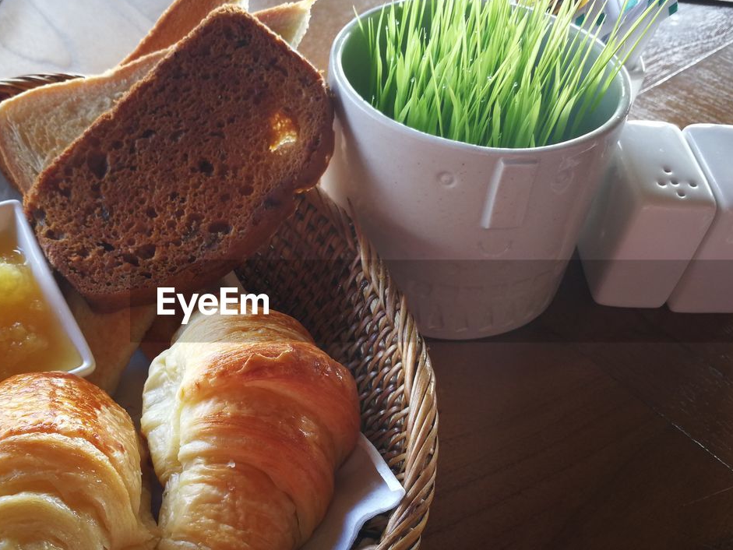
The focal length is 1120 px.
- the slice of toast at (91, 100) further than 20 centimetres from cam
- yes
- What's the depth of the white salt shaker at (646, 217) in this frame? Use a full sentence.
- Seen from the camera, the white salt shaker at (646, 217) lies at a depth of 35.7 centimetres.
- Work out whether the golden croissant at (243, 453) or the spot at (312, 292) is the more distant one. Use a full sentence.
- Of the two, the golden croissant at (243, 453) and the spot at (312, 292), the farther is the spot at (312, 292).
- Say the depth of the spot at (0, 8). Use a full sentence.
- The spot at (0, 8) is at a depth of 49.8 centimetres.
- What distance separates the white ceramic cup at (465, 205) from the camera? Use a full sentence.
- Relative to the camera, the white ceramic cup at (465, 205) sits at a depth of 33.7 centimetres.
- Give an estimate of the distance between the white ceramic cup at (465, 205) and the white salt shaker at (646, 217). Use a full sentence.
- The white ceramic cup at (465, 205) and the white salt shaker at (646, 217) are 6.4 centimetres apart.
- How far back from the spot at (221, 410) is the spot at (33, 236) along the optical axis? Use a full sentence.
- Compared with the spot at (221, 410), the spot at (33, 236) is farther from the lens by 7.0 centimetres.
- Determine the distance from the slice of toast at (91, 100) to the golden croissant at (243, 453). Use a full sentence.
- As the crow flies, the slice of toast at (91, 100) to the golden croissant at (243, 453) is 16.1 centimetres.
